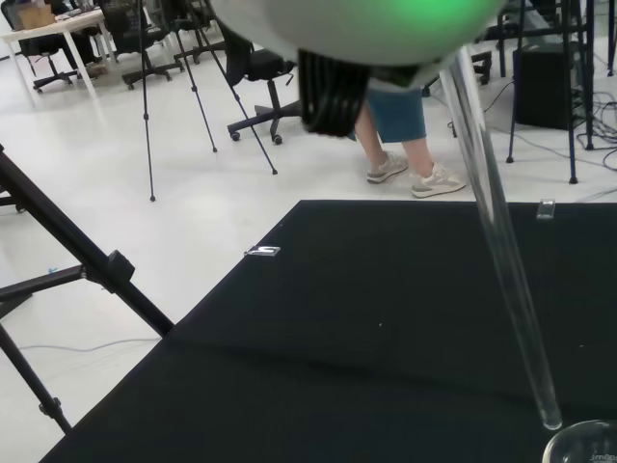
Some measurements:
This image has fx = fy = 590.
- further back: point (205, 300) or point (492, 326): point (205, 300)
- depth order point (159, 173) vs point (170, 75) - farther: point (170, 75)
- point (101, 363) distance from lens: 1.8 metres
